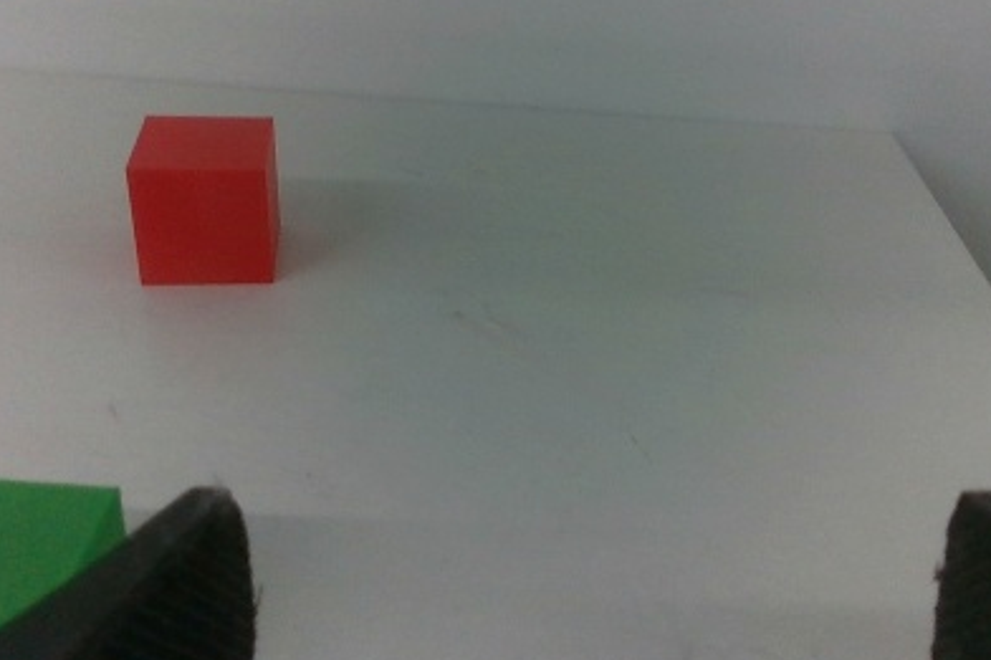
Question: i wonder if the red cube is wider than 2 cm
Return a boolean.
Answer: true

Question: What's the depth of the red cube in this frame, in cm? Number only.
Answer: 42.6

